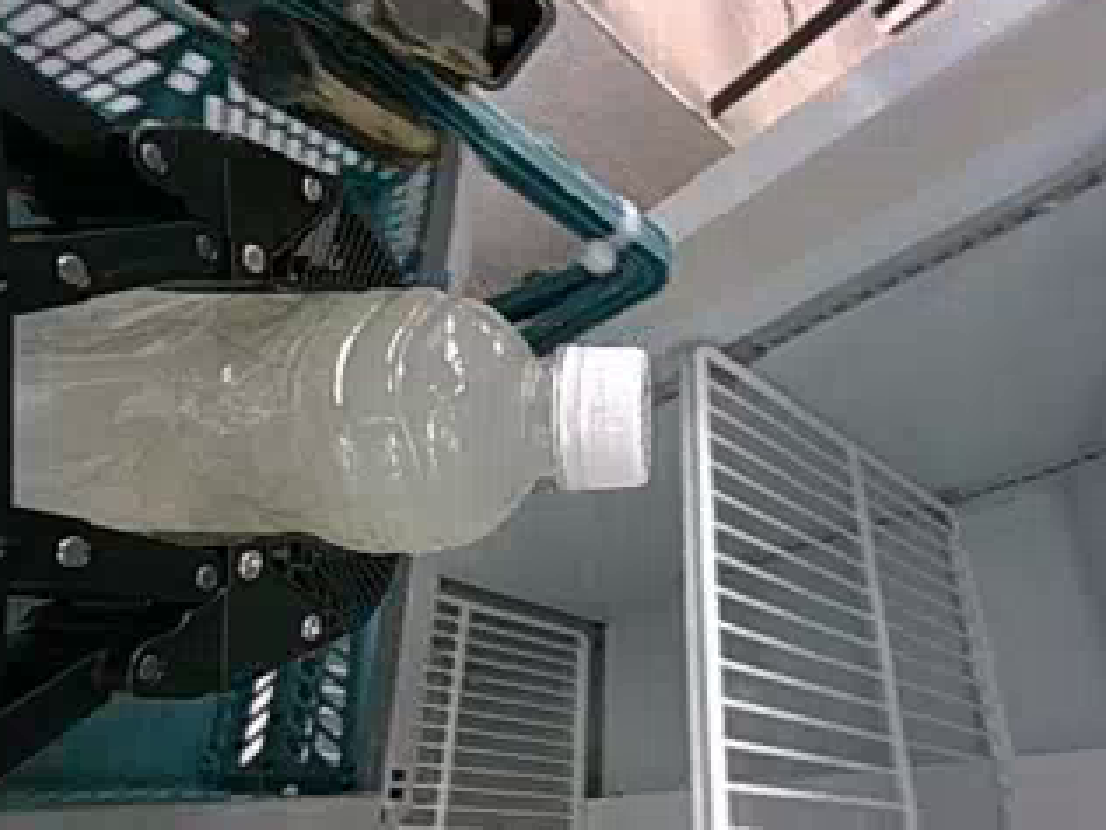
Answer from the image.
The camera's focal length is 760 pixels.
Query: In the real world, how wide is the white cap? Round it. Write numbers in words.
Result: two centimetres
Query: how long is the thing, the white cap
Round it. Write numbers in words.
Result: three centimetres
